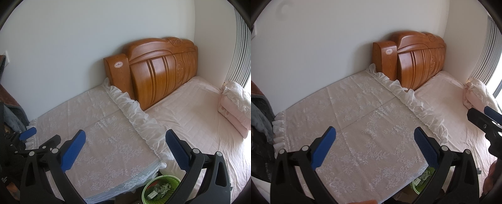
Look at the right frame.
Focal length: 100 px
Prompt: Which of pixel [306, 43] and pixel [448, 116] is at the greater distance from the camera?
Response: Looks like pixel [448, 116].

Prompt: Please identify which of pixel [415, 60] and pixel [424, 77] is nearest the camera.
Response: I'd say pixel [415, 60].

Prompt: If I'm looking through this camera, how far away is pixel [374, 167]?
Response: Roughly 258 mm from the viewpoint.

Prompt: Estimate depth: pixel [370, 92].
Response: Estimated at 476 mm.

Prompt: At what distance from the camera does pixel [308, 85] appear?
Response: Somewhere near 430 mm.

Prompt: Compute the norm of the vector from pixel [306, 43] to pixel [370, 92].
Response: It's about 411 mm.

